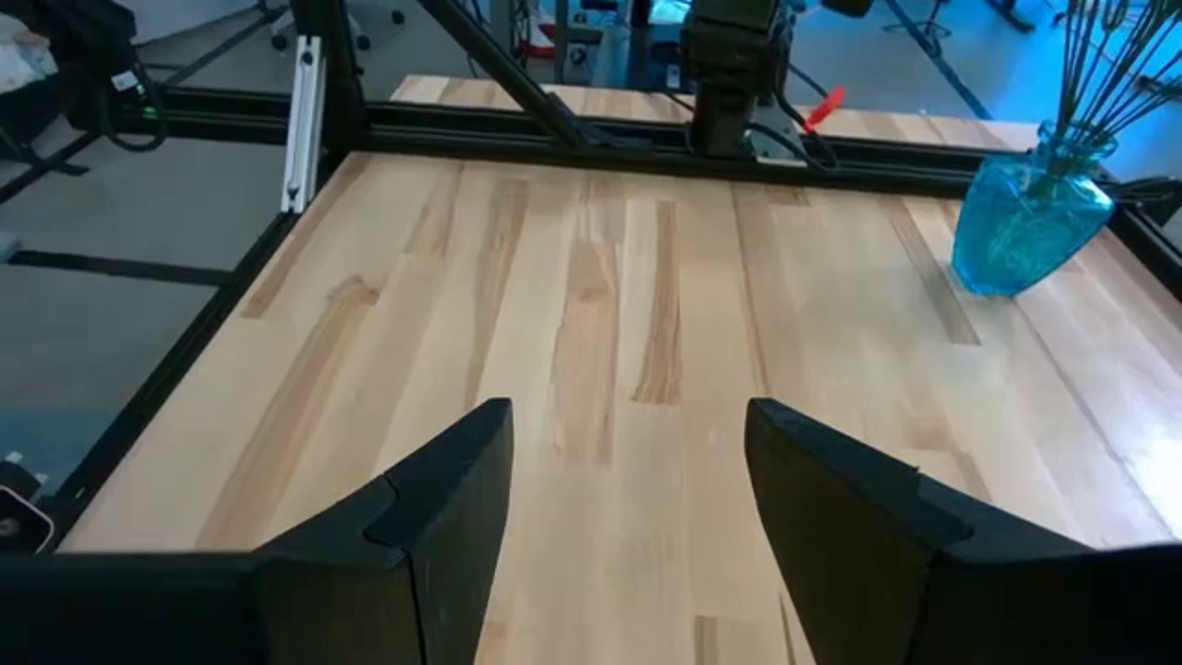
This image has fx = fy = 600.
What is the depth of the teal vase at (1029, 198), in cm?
43.0
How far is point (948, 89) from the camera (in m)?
2.843
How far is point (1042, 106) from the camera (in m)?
2.731
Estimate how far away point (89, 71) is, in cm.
55.8
